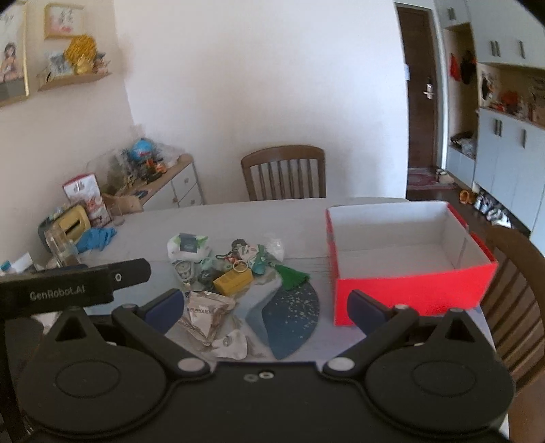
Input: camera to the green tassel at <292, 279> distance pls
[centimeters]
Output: Its depth is about 50.7 centimeters.
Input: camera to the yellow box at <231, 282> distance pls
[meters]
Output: Roughly 0.487 meters.
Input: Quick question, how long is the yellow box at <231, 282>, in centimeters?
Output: close to 7.8 centimeters
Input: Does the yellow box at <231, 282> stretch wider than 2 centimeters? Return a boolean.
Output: true
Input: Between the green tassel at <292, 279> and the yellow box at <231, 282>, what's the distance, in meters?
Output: The distance is about 0.122 meters.
